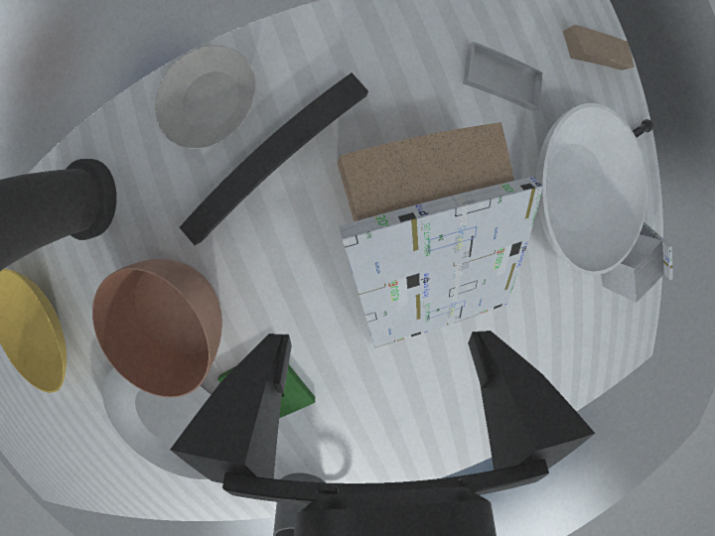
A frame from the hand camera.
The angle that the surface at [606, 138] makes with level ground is 42 degrees.
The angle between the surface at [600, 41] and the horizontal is 0 degrees.
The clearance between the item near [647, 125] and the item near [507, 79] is 165 millimetres.
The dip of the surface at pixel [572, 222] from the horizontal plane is 0 degrees.
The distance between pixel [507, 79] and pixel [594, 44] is 149 millimetres.
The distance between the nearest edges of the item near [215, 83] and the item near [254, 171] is 25 millimetres.
